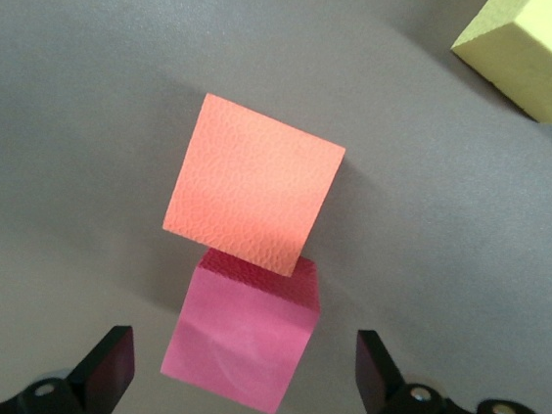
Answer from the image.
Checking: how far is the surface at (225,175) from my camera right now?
0.155m
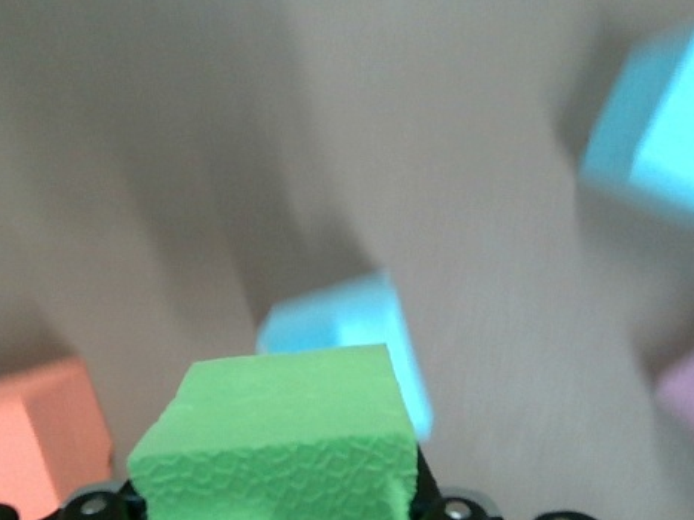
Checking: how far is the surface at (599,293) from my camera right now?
0.288m
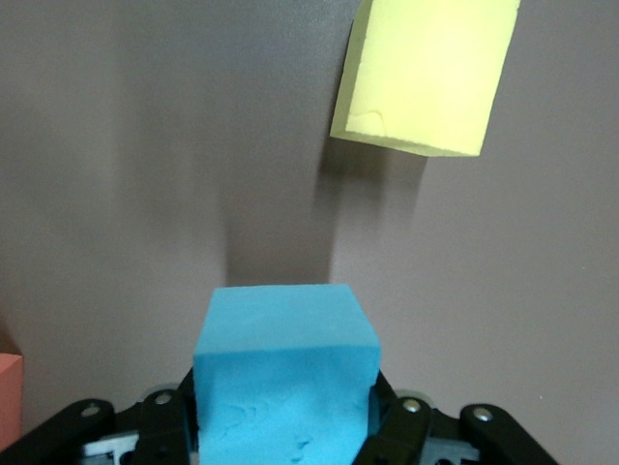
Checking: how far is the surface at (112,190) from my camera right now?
0.210m
